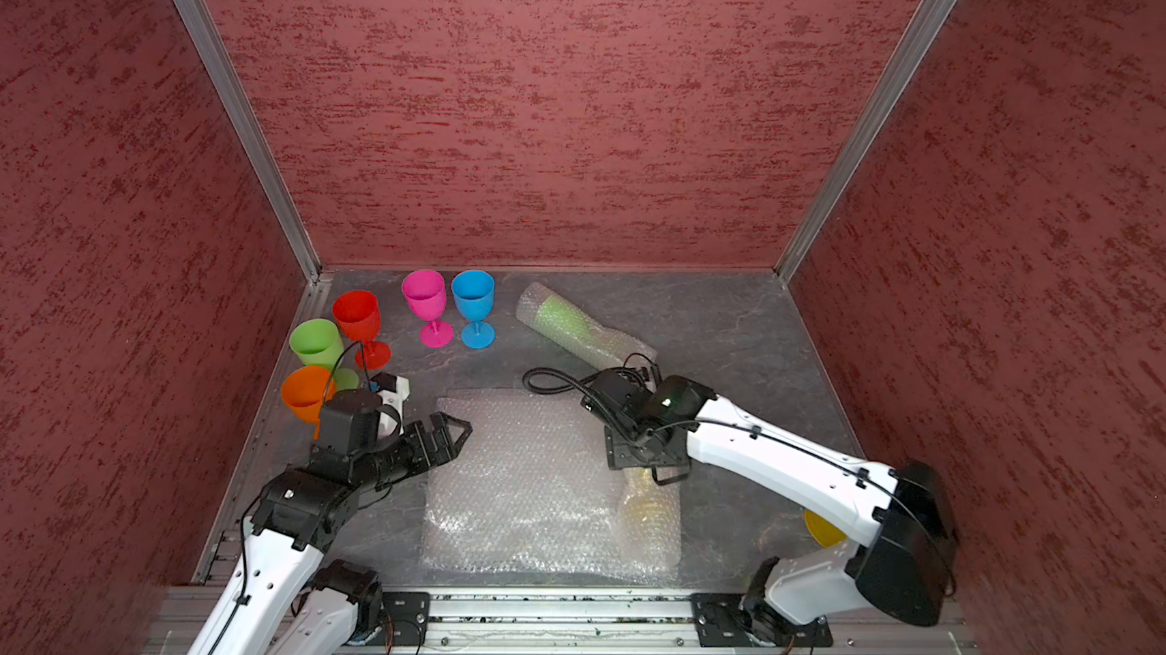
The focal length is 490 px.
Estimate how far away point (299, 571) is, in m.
0.476
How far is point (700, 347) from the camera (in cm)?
109.1
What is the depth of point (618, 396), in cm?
61.9
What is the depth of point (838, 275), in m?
1.073
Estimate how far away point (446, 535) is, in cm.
81.0
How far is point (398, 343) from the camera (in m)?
1.097
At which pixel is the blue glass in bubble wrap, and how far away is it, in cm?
(474, 290), 99.7 cm
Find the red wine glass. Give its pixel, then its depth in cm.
(357, 317), 92.6 cm
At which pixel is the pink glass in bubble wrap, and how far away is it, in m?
(425, 292), 0.991 m
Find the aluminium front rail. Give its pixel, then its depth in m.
(502, 618), 0.773 m
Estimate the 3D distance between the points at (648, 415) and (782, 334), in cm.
72.6
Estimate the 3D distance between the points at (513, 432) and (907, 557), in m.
0.626
